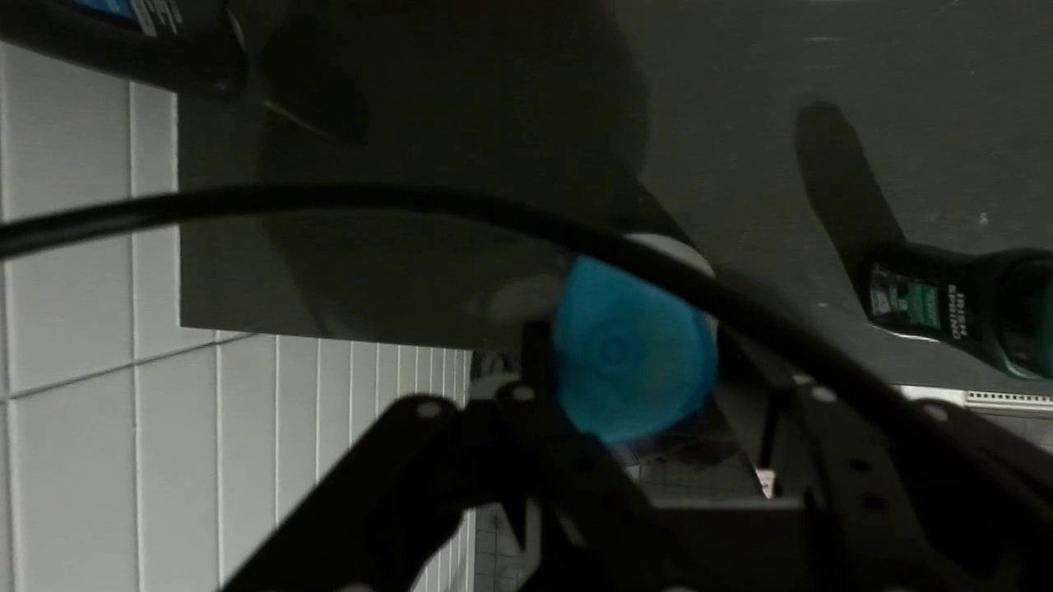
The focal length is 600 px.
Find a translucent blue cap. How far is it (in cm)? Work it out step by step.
Location: (634, 362)
Endpoints: (552, 331), (709, 398)
Apparent size = √((709 − 552)² + (398 − 331)²) = 171 px
Actual size ≈ 4.3 cm
Distance from the camera = focal length × actual size ÷ apparent size = 600 × 4.3 ÷ 171 = 15.1 cm
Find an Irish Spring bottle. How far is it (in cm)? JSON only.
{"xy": [926, 297], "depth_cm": 25.8}
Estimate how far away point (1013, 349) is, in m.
0.206
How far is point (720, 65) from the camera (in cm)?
32.2
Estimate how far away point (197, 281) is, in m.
0.385
